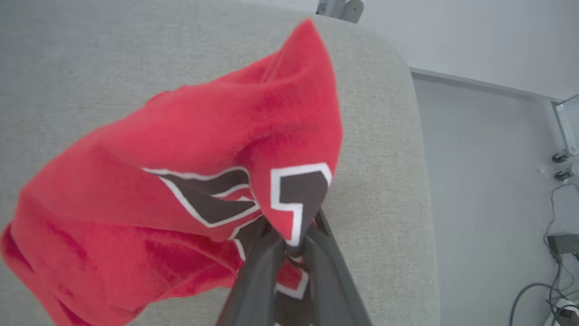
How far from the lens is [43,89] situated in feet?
0.55

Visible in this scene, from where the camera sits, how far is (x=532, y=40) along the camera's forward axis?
0.51 meters

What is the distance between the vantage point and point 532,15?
462mm

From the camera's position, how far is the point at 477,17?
1.581 ft

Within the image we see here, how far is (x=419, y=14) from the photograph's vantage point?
1.584ft

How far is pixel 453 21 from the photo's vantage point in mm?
490
